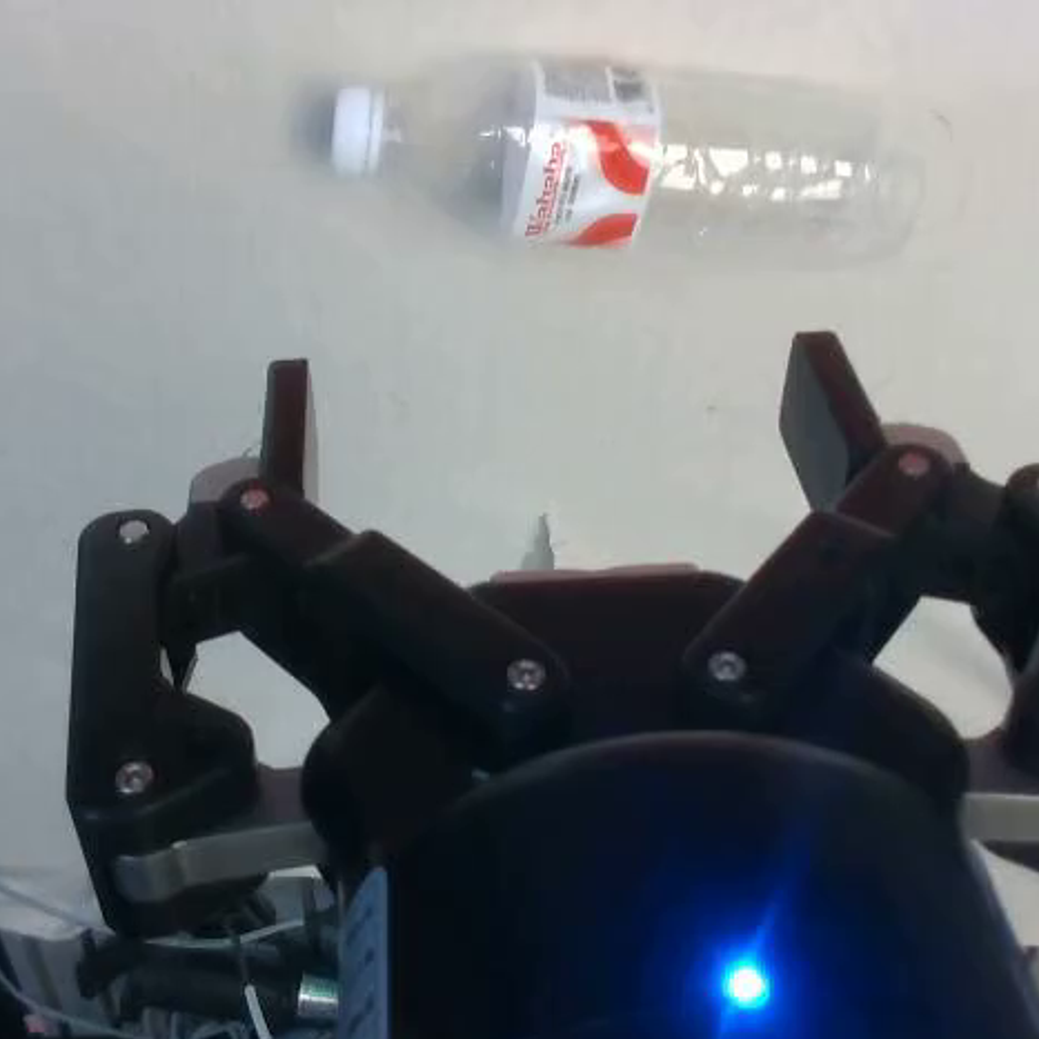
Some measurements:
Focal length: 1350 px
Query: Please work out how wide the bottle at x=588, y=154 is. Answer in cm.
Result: 6.7 centimeters
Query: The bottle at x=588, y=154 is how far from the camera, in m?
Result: 0.506 meters
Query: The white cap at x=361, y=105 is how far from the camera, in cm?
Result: 51.5 centimeters
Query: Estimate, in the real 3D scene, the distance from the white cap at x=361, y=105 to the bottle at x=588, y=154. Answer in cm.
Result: 8.8 centimeters
